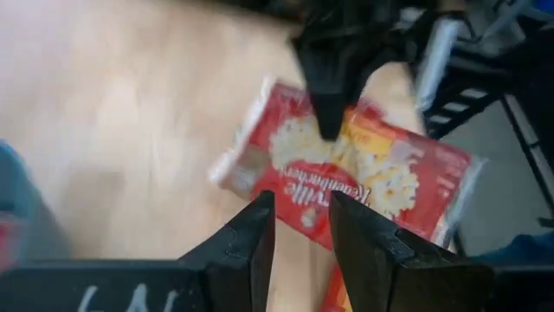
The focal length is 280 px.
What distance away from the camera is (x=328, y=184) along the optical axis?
203 mm

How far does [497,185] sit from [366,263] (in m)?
1.971

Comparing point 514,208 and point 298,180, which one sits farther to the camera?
point 514,208

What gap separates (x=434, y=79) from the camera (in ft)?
1.404

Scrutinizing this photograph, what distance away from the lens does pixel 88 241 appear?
0.228 metres

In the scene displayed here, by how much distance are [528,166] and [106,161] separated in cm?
230.0

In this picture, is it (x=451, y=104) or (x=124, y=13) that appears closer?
(x=124, y=13)

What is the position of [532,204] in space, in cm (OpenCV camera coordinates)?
(147.3, 26.3, 161.1)

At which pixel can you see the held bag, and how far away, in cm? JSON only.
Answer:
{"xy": [363, 173], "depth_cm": 19.8}

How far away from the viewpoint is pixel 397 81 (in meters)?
0.446

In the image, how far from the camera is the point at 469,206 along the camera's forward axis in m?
1.469

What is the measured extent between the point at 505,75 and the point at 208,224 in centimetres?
58.4

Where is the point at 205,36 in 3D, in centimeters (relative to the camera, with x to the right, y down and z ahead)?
(-9.9, -16.4, 37.5)

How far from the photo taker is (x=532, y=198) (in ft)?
5.349

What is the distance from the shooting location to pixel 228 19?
0.404m

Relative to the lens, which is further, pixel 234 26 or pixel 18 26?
pixel 234 26

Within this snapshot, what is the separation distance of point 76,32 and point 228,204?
268 millimetres

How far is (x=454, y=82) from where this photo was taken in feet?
1.698
